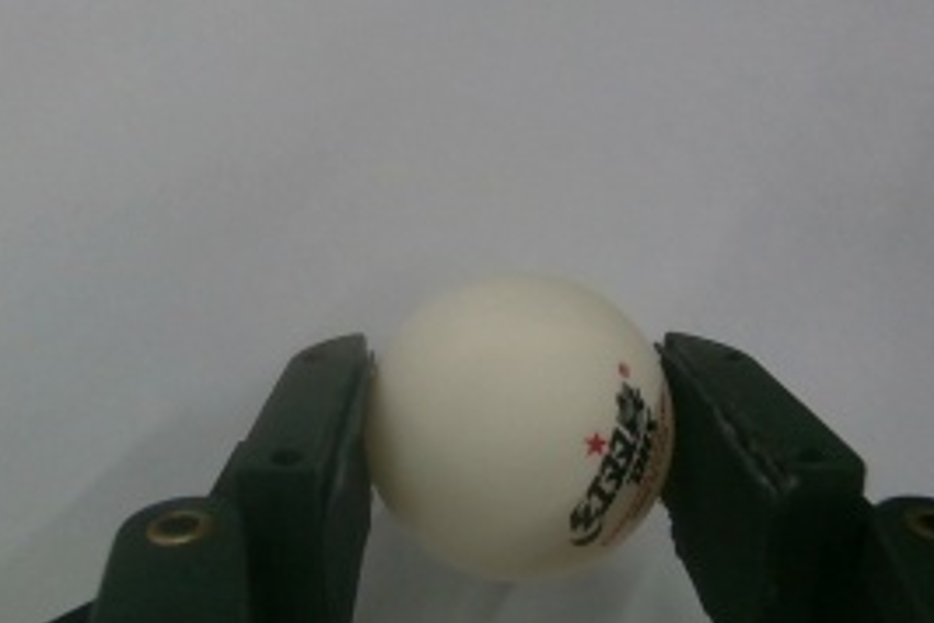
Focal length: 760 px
Question: Depth estimate for the white ball, please. Report lengths in cm. Digits only.
Answer: 7.2

Question: What's the grasp width for the white ball, in cm? Digits only.
Answer: 3.3

